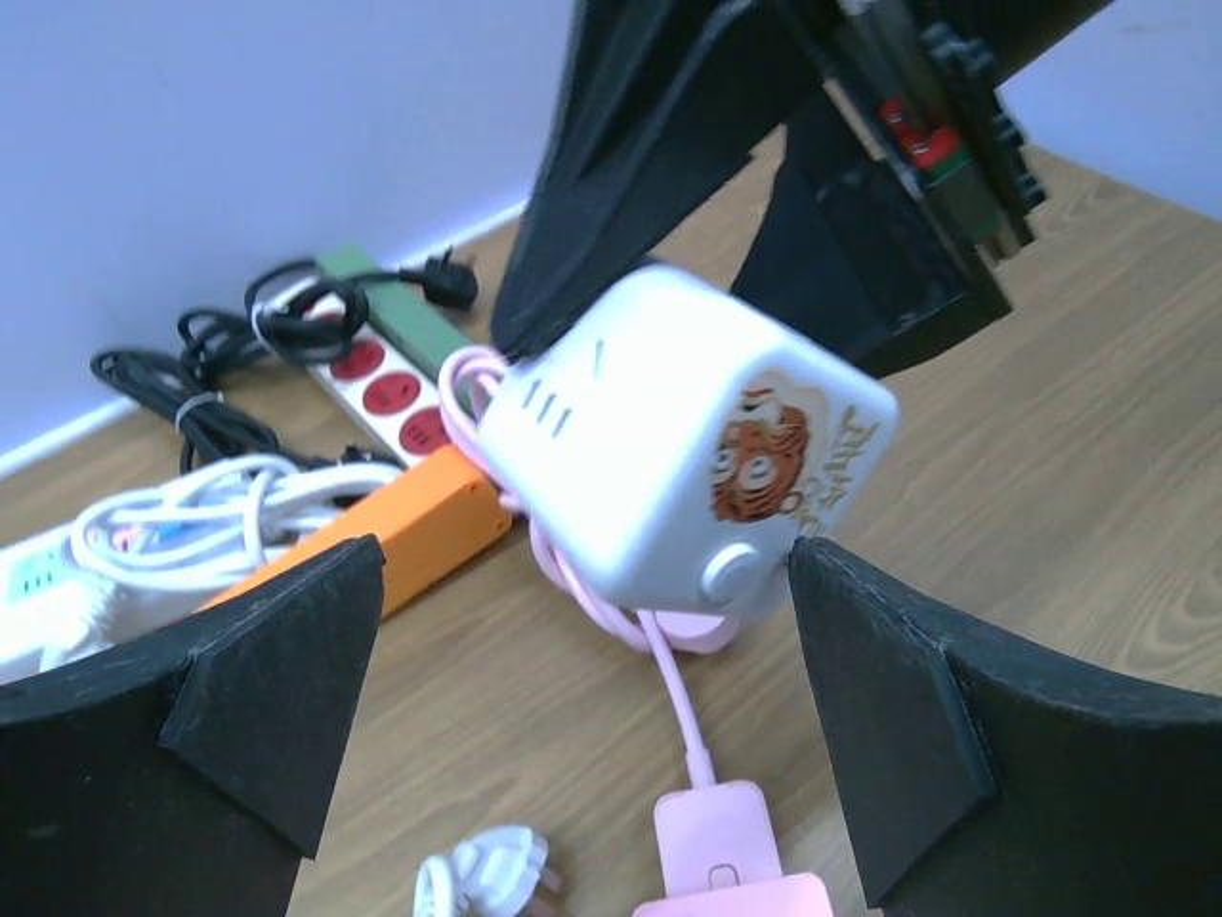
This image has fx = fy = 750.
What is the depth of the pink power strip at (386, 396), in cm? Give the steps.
True span: about 5.1 cm
Edges: (359, 425), (417, 366)
Span in the image = sqrt((417 - 359)^2 + (425 - 366)^2) = 83 px
Depth = focal length * true span / span in the image = 750 * 5.1 / 83 = 46.1 cm
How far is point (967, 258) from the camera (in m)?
0.16
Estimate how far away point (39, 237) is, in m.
0.45
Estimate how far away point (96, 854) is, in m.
0.07
